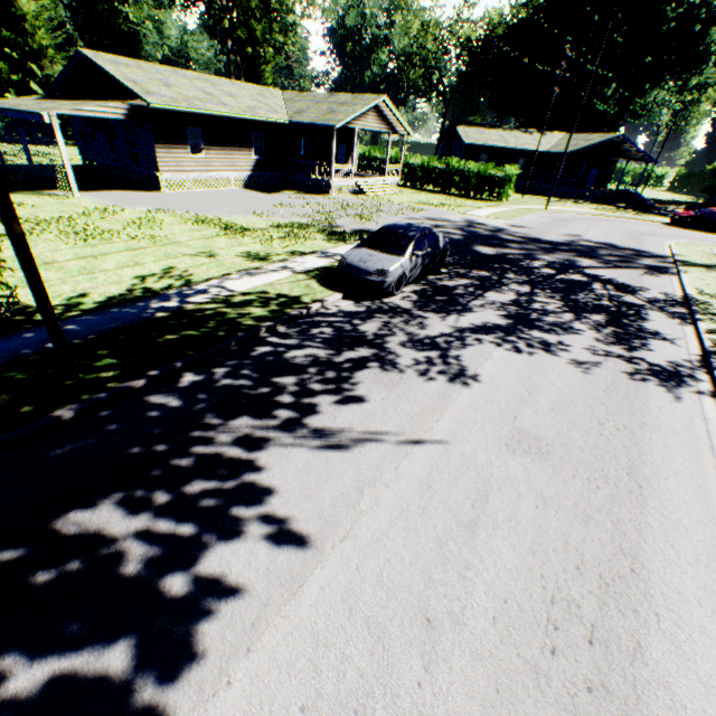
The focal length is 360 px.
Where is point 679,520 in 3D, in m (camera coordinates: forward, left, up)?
(4.84, -4.35, -2.20)

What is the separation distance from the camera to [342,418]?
5.95 meters

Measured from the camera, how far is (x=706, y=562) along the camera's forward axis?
4.36 meters

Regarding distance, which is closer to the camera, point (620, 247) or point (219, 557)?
point (219, 557)

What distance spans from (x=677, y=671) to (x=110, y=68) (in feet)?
98.6

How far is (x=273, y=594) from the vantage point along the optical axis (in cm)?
362

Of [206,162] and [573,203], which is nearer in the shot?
[206,162]

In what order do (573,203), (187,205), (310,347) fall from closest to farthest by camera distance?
(310,347) < (187,205) < (573,203)

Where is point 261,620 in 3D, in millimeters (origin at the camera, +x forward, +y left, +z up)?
(3420, 924, -2506)

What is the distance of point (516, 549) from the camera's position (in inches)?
168

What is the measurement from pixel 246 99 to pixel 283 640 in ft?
103

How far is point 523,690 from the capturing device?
315 cm

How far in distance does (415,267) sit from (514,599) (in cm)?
913

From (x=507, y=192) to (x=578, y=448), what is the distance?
32.4m

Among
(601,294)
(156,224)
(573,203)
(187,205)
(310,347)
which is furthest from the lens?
(573,203)

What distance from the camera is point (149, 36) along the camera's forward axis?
6700 cm

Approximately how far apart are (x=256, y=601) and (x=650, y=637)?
397cm

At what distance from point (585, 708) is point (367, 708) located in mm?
1894

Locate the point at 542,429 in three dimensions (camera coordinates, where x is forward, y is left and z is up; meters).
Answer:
(6.18, -3.18, -1.23)

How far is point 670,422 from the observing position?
6703mm

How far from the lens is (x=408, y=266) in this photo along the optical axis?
35.3 feet

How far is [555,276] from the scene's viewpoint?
46.1 ft

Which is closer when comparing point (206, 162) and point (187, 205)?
point (187, 205)
